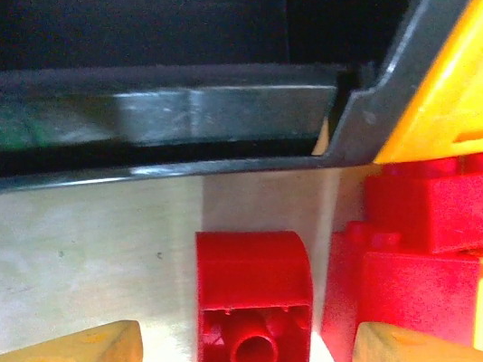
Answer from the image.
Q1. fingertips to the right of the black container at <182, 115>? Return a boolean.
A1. true

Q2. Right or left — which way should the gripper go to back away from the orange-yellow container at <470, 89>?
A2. left

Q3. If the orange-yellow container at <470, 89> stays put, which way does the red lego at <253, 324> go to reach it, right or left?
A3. right

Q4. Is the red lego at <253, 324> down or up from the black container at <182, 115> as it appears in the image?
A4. down

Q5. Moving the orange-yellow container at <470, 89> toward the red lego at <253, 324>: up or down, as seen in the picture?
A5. down

